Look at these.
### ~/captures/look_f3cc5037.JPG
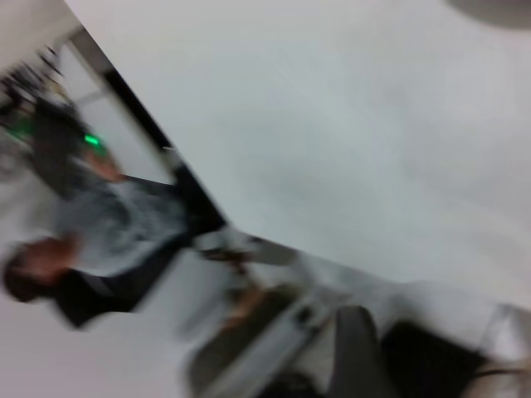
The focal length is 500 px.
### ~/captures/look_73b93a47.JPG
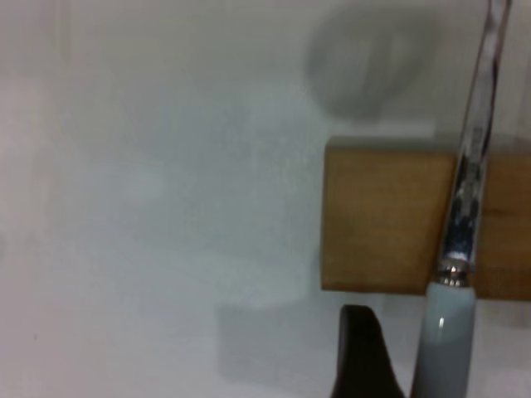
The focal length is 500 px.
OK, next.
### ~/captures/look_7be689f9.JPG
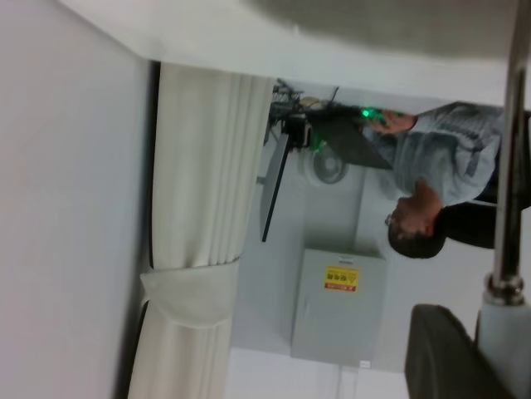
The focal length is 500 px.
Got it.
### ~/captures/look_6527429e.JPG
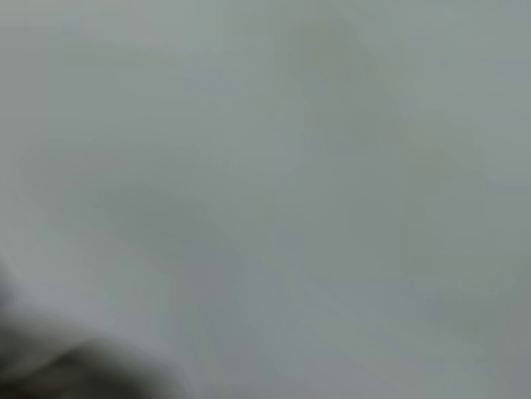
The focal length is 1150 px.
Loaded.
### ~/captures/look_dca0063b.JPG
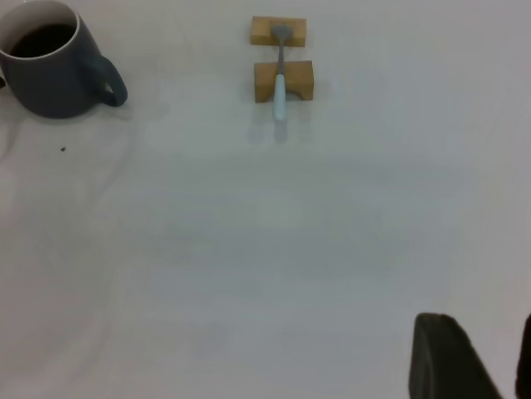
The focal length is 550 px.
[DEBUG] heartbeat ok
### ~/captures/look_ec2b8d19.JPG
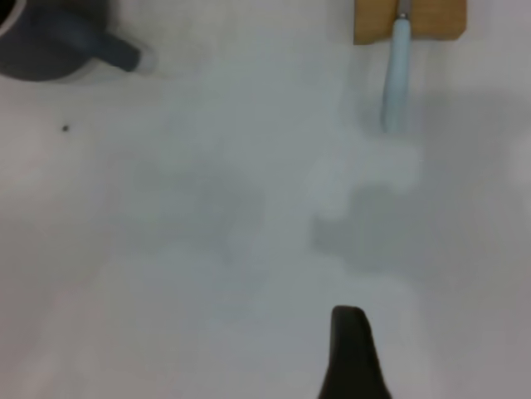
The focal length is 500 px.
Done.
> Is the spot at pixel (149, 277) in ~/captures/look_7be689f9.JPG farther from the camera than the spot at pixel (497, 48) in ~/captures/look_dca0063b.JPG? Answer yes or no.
yes
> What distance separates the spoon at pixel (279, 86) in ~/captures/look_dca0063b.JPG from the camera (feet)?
1.8
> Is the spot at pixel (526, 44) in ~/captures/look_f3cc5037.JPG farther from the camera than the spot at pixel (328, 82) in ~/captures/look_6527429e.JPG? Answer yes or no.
no
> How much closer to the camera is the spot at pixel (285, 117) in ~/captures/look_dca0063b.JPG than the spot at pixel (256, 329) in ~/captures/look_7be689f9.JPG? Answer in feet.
9.2
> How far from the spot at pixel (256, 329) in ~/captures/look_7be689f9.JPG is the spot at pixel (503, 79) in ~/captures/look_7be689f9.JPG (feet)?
9.9
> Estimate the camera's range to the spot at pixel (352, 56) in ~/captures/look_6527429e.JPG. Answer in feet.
1.3
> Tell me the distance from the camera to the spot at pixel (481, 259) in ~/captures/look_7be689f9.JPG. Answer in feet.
10.7
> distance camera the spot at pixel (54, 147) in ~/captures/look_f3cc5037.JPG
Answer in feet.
6.6
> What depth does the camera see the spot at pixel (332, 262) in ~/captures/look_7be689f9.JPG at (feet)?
10.8
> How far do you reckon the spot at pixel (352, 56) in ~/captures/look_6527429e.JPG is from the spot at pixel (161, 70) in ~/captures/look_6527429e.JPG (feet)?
0.4
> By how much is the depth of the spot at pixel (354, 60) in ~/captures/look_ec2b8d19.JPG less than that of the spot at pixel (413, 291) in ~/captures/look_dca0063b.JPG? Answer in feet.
0.5
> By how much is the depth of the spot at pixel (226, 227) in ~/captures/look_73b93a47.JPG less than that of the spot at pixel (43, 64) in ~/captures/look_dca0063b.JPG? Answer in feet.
1.2
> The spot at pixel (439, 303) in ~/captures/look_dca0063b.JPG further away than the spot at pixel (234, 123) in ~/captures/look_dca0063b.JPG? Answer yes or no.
no
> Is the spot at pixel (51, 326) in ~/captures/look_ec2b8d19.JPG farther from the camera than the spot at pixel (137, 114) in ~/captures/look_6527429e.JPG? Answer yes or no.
no
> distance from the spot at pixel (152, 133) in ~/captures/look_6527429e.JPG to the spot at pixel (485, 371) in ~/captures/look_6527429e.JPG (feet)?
0.6
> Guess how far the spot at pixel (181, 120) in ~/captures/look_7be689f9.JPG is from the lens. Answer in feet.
2.7
